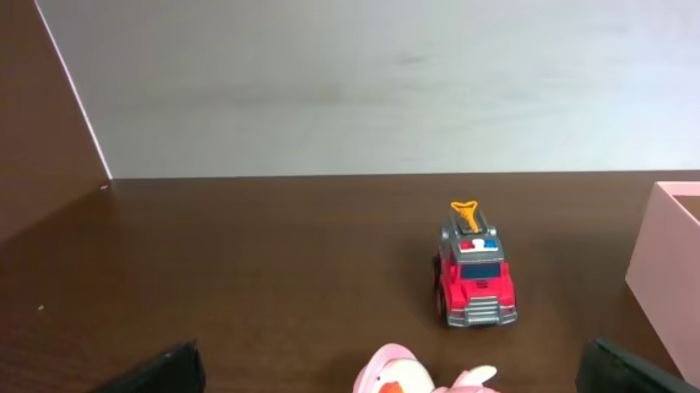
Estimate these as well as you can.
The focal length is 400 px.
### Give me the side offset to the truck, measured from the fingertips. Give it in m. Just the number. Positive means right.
0.065

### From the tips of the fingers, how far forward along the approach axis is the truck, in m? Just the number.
0.203

